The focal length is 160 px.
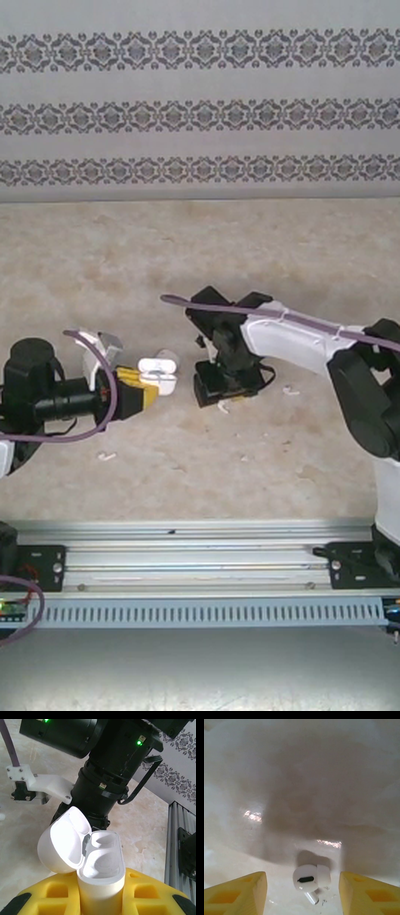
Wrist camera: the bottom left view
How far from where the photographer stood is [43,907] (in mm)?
55

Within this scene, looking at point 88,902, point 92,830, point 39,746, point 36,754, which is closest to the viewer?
point 88,902

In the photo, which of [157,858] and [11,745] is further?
[157,858]

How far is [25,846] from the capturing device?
0.252m

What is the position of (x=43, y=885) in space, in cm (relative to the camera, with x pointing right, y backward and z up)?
(-2.3, -6.6, -2.8)

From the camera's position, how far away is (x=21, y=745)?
45.0 centimetres

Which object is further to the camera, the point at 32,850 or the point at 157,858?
the point at 157,858

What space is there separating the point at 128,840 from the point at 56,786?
0.773 ft

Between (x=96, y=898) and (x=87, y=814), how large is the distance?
5.34 inches

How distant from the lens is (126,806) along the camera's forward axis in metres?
0.487

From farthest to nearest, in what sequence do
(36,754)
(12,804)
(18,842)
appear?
(36,754) → (12,804) → (18,842)

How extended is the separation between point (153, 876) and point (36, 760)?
0.406 meters

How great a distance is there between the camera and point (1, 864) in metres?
0.218

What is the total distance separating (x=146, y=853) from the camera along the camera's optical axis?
14.69 inches

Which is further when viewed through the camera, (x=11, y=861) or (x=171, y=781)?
(x=171, y=781)

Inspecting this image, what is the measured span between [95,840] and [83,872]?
33 mm

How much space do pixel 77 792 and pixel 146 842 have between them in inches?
10.79

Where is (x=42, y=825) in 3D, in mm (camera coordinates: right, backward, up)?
(-101, -295, -15)

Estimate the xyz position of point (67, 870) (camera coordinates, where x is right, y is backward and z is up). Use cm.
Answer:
(-1.2, -6.5, -2.2)

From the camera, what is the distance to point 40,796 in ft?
0.650

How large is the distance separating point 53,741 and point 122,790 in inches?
3.53

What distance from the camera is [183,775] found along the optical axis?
65.6 cm

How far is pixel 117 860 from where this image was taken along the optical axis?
0.246 ft
